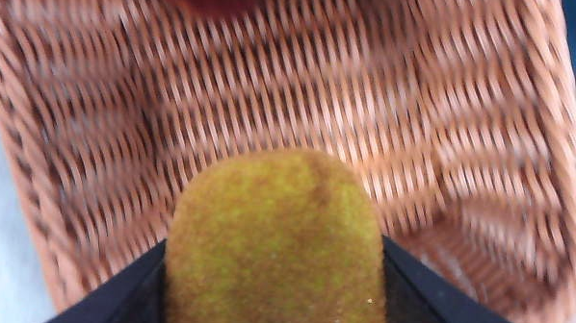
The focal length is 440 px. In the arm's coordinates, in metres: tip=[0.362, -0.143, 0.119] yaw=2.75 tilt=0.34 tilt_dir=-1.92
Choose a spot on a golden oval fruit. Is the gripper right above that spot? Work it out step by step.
Golden oval fruit: at (275, 261)
Where the gripper would land: (278, 249)
Gap right in the image ≈ 0.000 m
Gap up in the image ≈ 0.004 m
Image right, in the arm's axes = (cos(yaw), sin(yaw)) = (cos(2.75), sin(2.75)) = (-0.924, 0.382)
Image up, in the arm's axes = (-sin(yaw), cos(yaw)) = (-0.382, -0.924)
Move = gap right × image right + gap up × image up = 0.000 × (-0.924, 0.382) + 0.004 × (-0.382, -0.924) = (-0.002, -0.004) m
New position = tip + move = (0.362, -0.143) + (-0.002, -0.004) = (0.360, -0.147) m
Distance to move = √((-0.002)² + (-0.004)²) = 0.004 m
Lined up (within 0.02 m)? 0.004 < 0.02, so yes
